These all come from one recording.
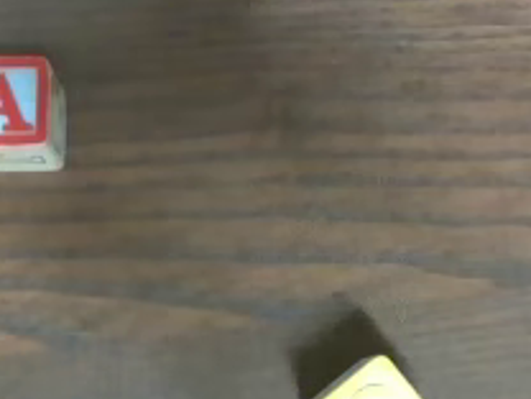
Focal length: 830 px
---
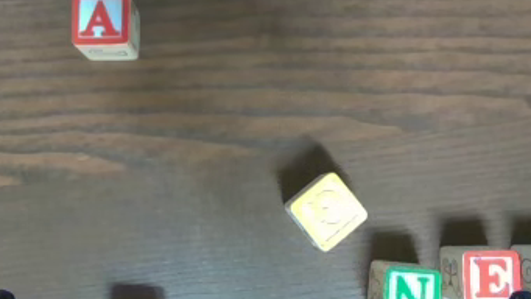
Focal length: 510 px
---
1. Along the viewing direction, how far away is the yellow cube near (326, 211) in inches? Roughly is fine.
around 10 inches
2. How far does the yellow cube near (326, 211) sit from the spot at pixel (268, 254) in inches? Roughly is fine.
around 2 inches
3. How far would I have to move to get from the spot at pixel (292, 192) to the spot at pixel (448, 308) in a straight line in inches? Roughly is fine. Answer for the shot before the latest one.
around 3 inches
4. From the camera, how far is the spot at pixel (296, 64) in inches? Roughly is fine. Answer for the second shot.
around 12 inches
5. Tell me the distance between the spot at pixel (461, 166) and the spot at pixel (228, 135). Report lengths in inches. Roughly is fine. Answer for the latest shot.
around 5 inches
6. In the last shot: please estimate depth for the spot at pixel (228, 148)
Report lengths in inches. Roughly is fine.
around 11 inches
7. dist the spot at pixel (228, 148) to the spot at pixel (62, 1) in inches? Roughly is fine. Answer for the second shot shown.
around 5 inches
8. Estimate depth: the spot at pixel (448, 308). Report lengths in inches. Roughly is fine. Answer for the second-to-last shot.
around 12 inches
